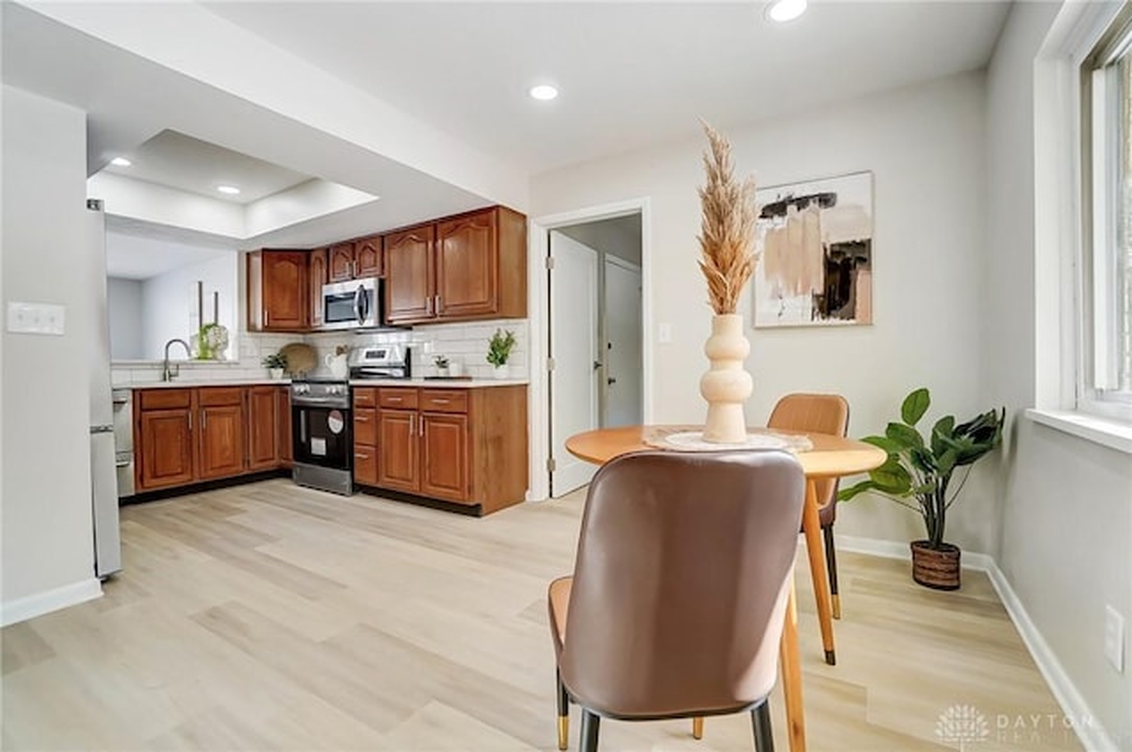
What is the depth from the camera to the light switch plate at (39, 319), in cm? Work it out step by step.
Edge pixels: (6, 316), (66, 320)
True span parallel to the image plane: about 24.5 cm
Span in pixels = sqrt((66 - 6)^2 + (320 - 316)^2) = 60 px
Focal length: about 500 px
Distance = focal length * true span / span in pixels = 500 * 24.5 / 60 = 204.2 cm
